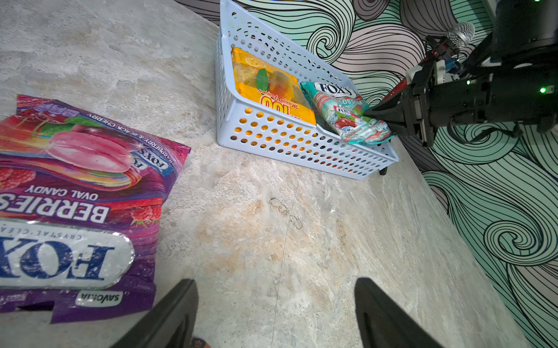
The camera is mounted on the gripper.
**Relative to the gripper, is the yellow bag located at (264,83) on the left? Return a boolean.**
True

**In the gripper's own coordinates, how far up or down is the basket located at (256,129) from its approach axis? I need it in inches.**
Up by 1.0in

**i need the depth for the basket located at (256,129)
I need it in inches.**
9.9in

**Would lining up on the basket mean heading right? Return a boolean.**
False

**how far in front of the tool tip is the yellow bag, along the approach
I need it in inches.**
9.9in

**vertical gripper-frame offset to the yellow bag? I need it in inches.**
Up by 2.9in

